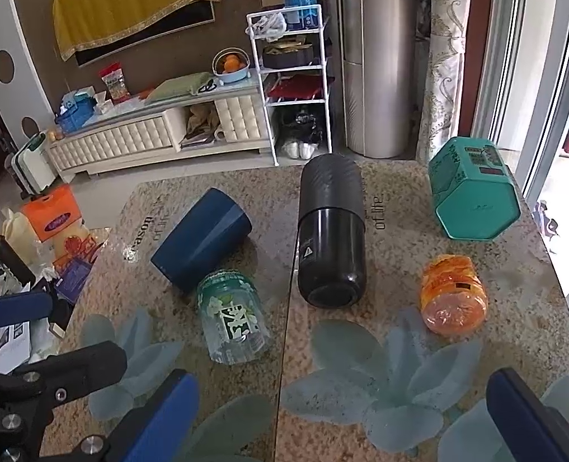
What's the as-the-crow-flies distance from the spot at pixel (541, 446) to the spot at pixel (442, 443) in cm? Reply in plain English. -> Looks like 23.5 cm.
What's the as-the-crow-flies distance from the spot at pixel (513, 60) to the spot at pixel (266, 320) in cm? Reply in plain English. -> Looks like 155.4 cm.
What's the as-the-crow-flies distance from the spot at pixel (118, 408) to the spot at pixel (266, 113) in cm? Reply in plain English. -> Looks like 157.7 cm.
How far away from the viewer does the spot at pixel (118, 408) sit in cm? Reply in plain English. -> About 32.1 cm from the camera.
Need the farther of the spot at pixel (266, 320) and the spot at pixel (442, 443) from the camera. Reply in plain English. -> The farther one is the spot at pixel (266, 320).
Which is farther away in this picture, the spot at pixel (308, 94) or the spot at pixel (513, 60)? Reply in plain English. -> My answer is the spot at pixel (308, 94).
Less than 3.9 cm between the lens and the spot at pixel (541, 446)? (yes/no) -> no
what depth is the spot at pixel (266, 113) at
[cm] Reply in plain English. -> Approximately 168.5 cm.
